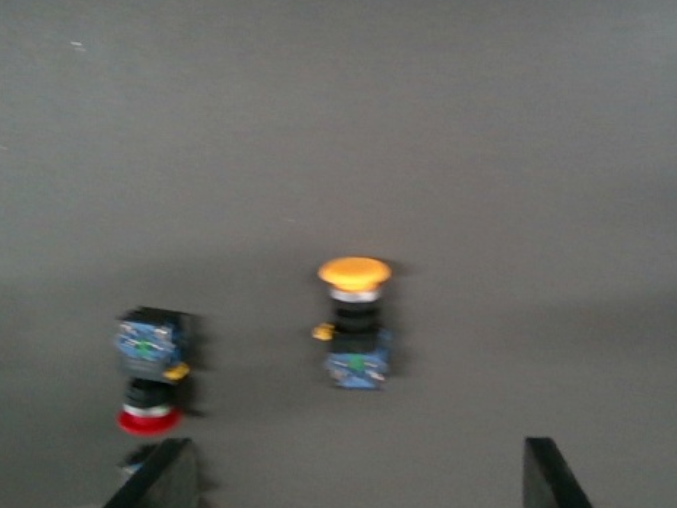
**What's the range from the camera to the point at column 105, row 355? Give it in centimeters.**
The point at column 105, row 355 sits about 40.3 cm away.

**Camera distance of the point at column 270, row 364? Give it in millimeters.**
The point at column 270, row 364 sits about 387 mm away.

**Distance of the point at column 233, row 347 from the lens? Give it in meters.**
Maybe 0.387 m.

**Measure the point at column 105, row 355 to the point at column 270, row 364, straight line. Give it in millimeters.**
The distance is about 116 mm.

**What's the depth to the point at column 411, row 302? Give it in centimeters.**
The camera is 36.0 cm from the point at column 411, row 302.

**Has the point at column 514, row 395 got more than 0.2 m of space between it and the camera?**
yes

